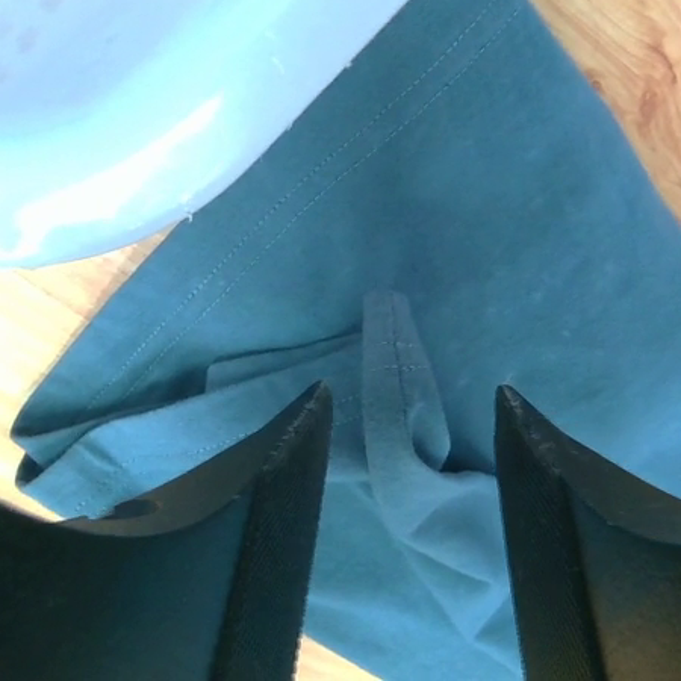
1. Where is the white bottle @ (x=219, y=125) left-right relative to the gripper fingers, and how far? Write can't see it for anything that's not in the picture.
can't see it
2. Point to the shirt, then give the depth in cm. Write can't see it for anything that's not in the picture.
(x=557, y=242), 18.1 cm
